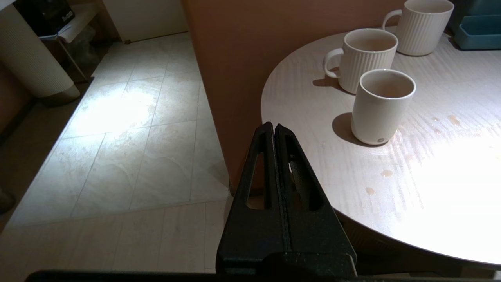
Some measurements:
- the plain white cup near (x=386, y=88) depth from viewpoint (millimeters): 418
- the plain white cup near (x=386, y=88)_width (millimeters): 77
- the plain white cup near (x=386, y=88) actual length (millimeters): 124
